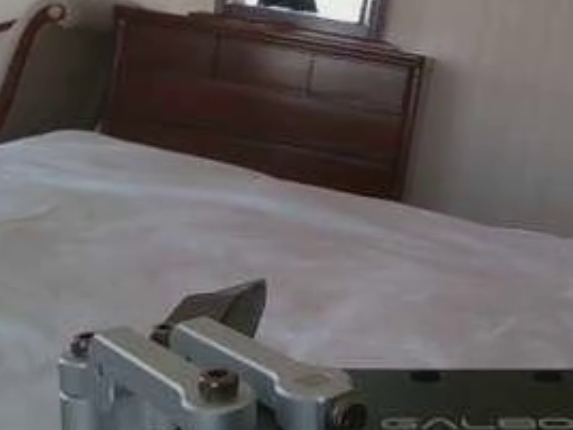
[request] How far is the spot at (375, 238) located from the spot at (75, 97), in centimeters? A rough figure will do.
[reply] It comes to 246 cm.
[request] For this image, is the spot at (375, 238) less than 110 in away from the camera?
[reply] Yes
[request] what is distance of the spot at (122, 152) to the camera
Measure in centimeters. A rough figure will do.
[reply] Around 149 cm.
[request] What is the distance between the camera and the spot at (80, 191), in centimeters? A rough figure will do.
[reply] Somewhere near 120 cm.
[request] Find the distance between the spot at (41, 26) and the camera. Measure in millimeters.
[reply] I'd say 2977 mm.
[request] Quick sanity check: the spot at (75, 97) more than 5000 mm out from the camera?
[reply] No
